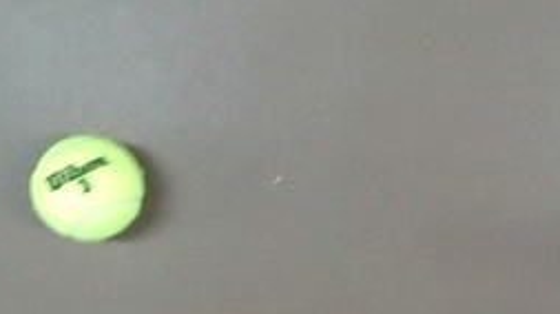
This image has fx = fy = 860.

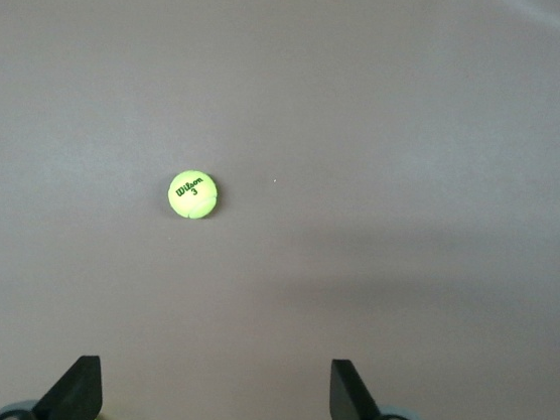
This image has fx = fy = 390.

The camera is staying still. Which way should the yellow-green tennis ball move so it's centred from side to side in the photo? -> right
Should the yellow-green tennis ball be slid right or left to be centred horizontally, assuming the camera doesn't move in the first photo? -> right
